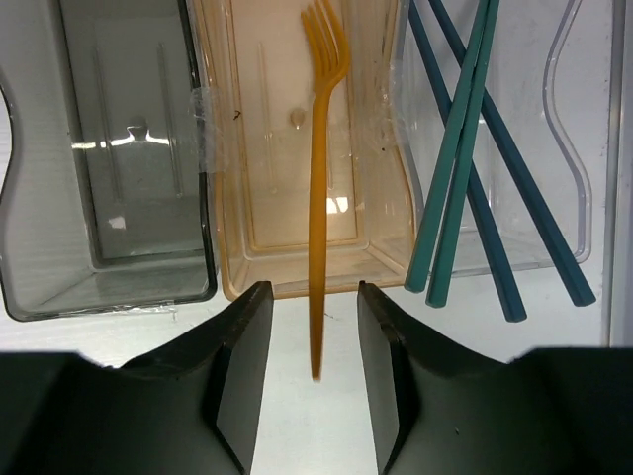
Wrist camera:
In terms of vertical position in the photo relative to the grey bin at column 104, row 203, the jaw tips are further down.
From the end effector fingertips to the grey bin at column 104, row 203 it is 13.0 centimetres.
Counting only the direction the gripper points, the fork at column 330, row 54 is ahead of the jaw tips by 12.6 centimetres.
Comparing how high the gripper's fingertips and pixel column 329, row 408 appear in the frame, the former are higher.
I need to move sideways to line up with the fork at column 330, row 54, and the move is 0.8 centimetres right.
